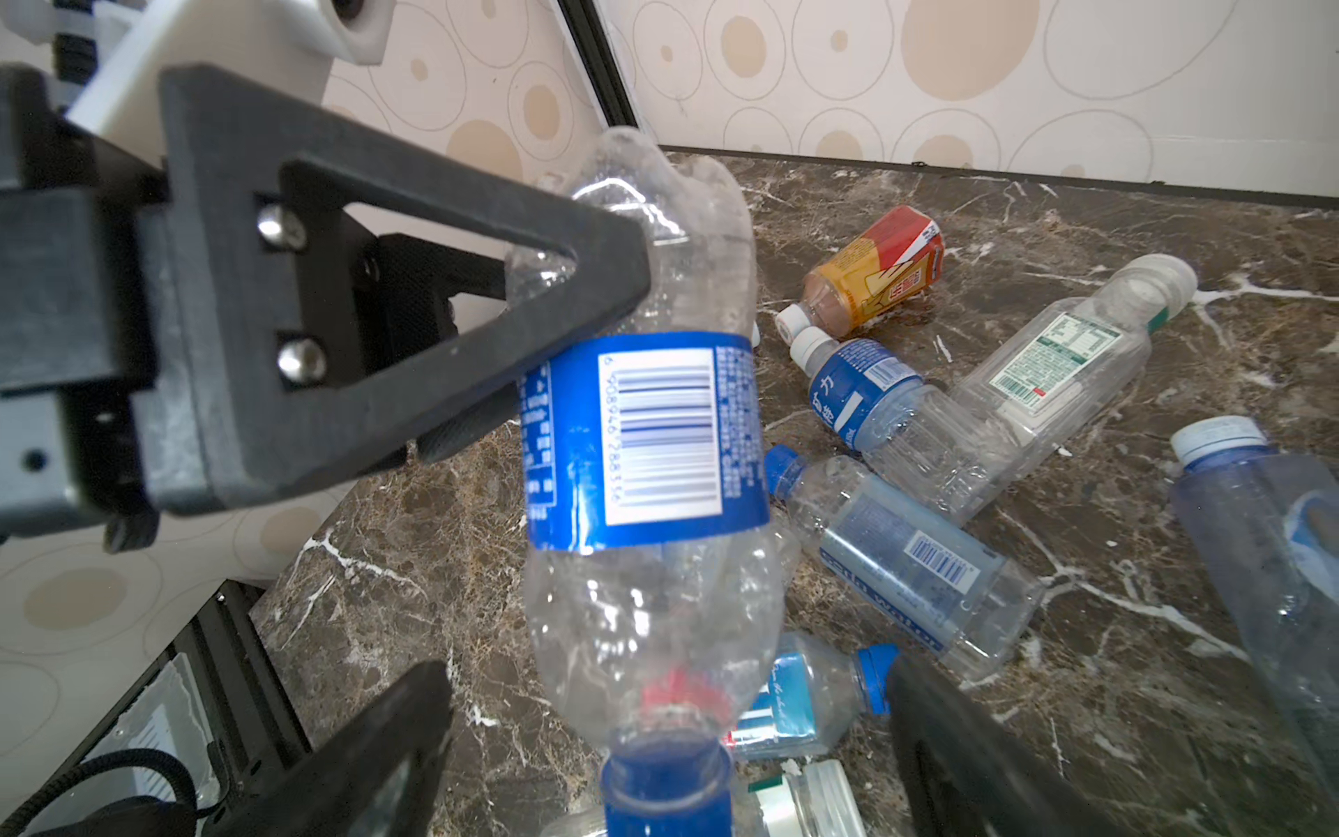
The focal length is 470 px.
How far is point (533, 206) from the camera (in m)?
0.093
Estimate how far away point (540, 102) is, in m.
0.608
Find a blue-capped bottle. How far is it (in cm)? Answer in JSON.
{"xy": [662, 562], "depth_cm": 9.1}
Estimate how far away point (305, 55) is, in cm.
12.2
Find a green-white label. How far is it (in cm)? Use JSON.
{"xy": [1067, 347], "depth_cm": 27.6}
